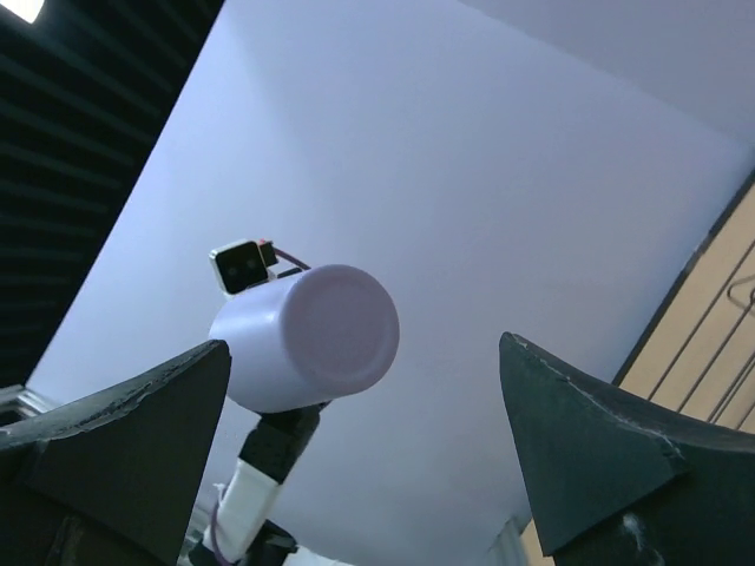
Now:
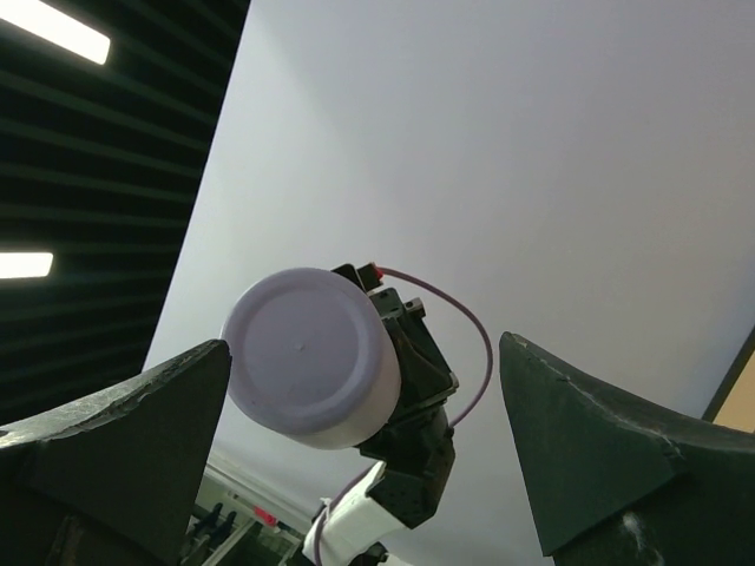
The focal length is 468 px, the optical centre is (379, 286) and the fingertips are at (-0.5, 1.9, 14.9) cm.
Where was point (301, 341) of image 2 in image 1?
[345, 326]
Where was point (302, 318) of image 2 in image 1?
[347, 304]
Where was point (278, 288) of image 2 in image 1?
[333, 278]
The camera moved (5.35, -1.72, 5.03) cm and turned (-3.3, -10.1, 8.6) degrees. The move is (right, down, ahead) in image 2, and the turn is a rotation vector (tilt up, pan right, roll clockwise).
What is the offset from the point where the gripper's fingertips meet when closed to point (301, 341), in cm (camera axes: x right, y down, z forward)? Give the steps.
In image 1: (345, 326)
Lens distortion: small
Without the rotation = (345, 326) rotated by (3.3, 10.1, -8.6) degrees = (432, 298)
Parallax in x = 432 - 301 = 131 px
Pixels from centre = 432 - 379 = 53 px
Depth = (focal length × move right - pixels from centre × move ahead) / parallax = (468 × 5.35 - 53 × 5.03) / 131 = (2503.8 - 266.59) / 131 = 2237.21 / 131 = 17.1 cm
Right of the camera = (x - centre x) × depth / focal length = (301 - 379) × 17.1 / 468 = -2.9 cm
Down from the camera = (y - centre y) × depth / focal length = (341 - 286) × 17.1 / 468 = 2.0 cm
From the fingertips = (right, down, depth) - fingertips = (-2.9, 2.0, 17.1) - (-0.5, 1.9, 14.9) = (-2.4, 0.1, 2.2) cm
If I closed now, would that point be between the fingertips? maybe
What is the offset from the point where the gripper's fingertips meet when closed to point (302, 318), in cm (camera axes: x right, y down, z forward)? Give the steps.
In image 1: (347, 304)
Lens distortion: small
Without the rotation = (347, 304) rotated by (3.3, 10.1, -8.6) degrees = (430, 275)
Parallax in x = 430 - 302 = 128 px
Pixels from centre = 430 - 379 = 51 px
Depth = (focal length × move right - pixels from centre × move ahead) / parallax = (468 × 5.35 - 51 × 5.03) / 128 = (2503.8 - 256.53) / 128 = 2247.27 / 128 = 17.6 cm
Right of the camera = (x - centre x) × depth / focal length = (302 - 379) × 17.6 / 468 = -2.9 cm
Down from the camera = (y - centre y) × depth / focal length = (318 - 286) × 17.6 / 468 = 1.2 cm
From the fingertips = (right, down, depth) - fingertips = (-2.9, 1.2, 17.6) - (-0.5, 1.9, 14.9) = (-2.4, -0.7, 2.7) cm
If I closed now, would that point be between the fingertips? no
